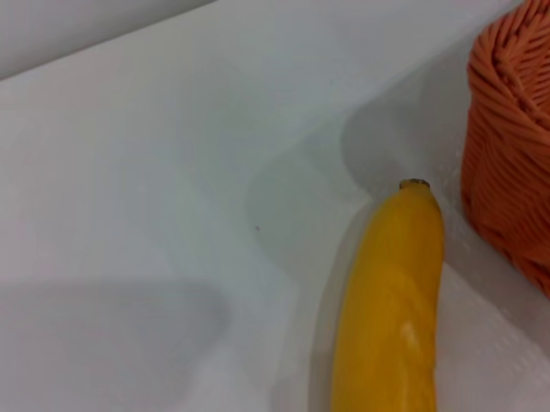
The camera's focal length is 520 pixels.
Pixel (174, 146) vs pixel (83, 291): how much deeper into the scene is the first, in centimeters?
Pixel (174, 146) is 4.2 cm farther back.
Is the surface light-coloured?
Yes, the surface is white or pale grey.
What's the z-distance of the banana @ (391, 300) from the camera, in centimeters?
Somewhere near 20.6 cm.
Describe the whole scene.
A yellow banana lies on a plain white surface and runs off the bottom of the picture. An orange-red woven basket is partly visible at the right edge. Soft grey shadows fall across the surface, most of which is empty.
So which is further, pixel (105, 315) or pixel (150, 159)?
Pixel (150, 159) is more distant.
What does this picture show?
A yellow banana lies on a white surface beside an orange-red woven basket.
